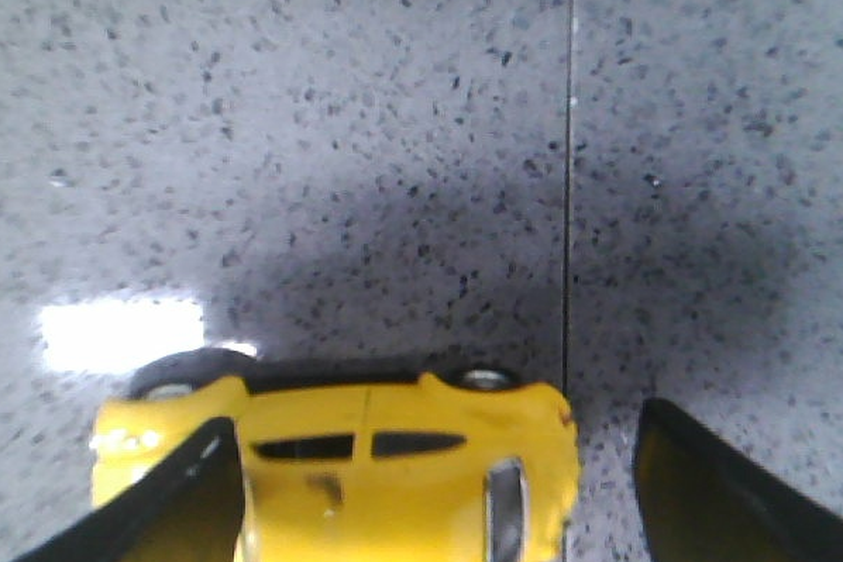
Question: Sideways move to line up with the beetle located at (396,507), please.
Answer: Approximately 0.9 centimeters to the left.

Question: At what distance from the camera does the beetle located at (396,507) appear?
Answer: The beetle located at (396,507) sits about 11.8 centimeters away.

Question: In the tool frame, what's the up-or-down component of the offset to the beetle located at (396,507) from the tool axis?
Answer: Approximately 0.8 centimeters down.

